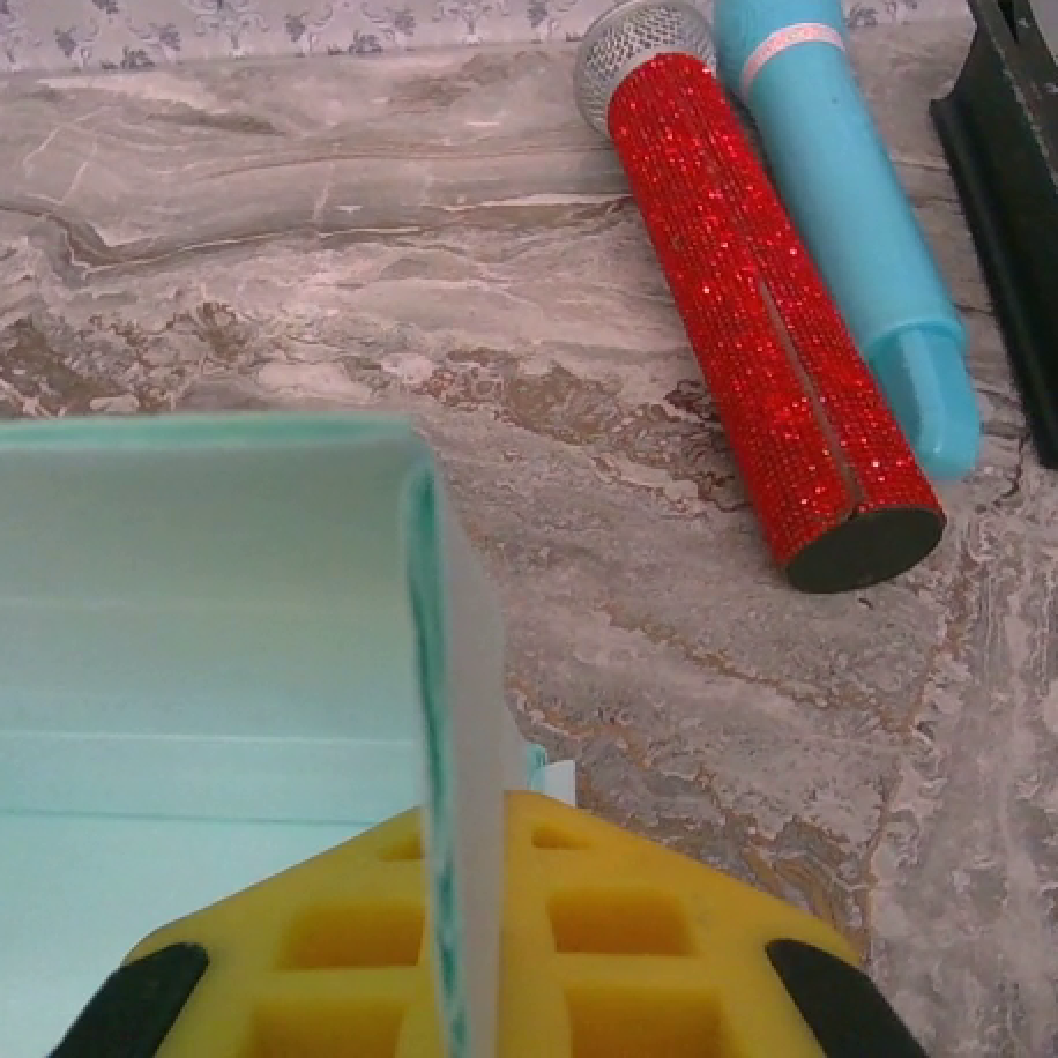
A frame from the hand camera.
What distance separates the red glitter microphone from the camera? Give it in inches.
7.7 inches
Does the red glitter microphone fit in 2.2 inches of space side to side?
yes
